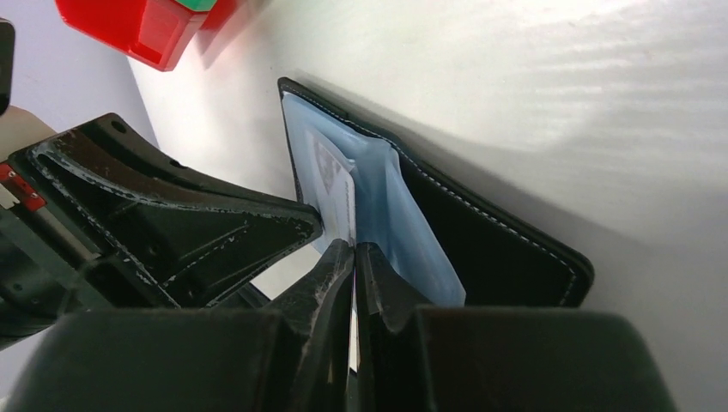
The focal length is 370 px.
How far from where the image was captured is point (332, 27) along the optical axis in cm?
15.5

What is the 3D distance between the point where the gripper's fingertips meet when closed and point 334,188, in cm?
2.8

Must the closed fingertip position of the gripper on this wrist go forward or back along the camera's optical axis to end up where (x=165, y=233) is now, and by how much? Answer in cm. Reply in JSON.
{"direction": "forward", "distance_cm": 2.6}

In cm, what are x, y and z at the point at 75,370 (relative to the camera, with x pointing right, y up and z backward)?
(-2.4, -1.4, -3.0)

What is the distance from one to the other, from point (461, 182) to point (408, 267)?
0.036m

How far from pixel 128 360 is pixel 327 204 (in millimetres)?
146

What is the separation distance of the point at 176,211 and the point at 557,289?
0.524 ft

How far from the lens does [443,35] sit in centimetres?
11.4

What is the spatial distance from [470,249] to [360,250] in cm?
3.9

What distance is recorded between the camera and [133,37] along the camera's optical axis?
0.836 ft

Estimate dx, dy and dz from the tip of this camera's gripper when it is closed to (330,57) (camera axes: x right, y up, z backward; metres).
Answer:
(-0.011, 0.083, -0.013)

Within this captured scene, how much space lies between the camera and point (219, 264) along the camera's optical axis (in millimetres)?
189

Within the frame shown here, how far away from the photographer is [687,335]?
8.9 cm

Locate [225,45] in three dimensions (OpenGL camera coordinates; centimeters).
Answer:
(-9.1, 10.7, -24.8)

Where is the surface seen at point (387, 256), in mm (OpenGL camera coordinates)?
(10, -20, -146)

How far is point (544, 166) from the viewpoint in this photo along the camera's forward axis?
0.103 m

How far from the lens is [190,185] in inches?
7.21

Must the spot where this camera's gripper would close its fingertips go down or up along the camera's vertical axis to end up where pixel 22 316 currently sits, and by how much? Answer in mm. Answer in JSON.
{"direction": "down", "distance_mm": 36}

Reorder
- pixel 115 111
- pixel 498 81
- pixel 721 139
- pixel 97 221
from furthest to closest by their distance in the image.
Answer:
pixel 115 111
pixel 97 221
pixel 498 81
pixel 721 139

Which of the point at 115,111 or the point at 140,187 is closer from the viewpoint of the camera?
the point at 140,187

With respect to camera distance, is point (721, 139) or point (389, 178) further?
point (389, 178)

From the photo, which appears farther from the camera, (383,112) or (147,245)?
(147,245)

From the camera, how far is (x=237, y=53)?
9.39 inches

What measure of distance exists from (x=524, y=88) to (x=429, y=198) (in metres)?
0.048

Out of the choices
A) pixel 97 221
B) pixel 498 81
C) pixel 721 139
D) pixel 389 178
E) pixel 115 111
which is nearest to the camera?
pixel 721 139

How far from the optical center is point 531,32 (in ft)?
0.307

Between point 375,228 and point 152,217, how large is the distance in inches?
4.19
